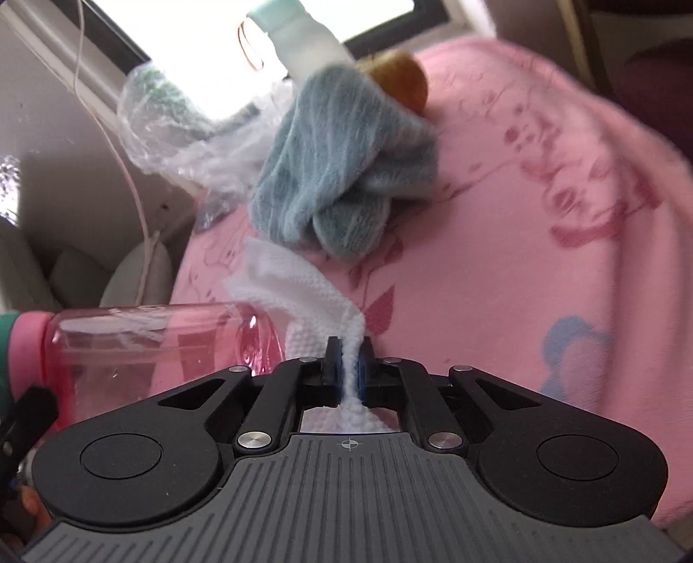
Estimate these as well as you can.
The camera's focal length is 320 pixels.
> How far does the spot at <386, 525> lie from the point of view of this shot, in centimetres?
approx. 3.7 cm
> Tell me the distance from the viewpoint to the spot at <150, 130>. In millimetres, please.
approx. 249 mm
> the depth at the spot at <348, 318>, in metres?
approx. 0.136 m
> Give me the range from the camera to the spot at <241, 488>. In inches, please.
approx. 1.7 in
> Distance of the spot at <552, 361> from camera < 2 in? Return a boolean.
false
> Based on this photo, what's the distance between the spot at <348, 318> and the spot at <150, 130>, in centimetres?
approx. 28.1 cm
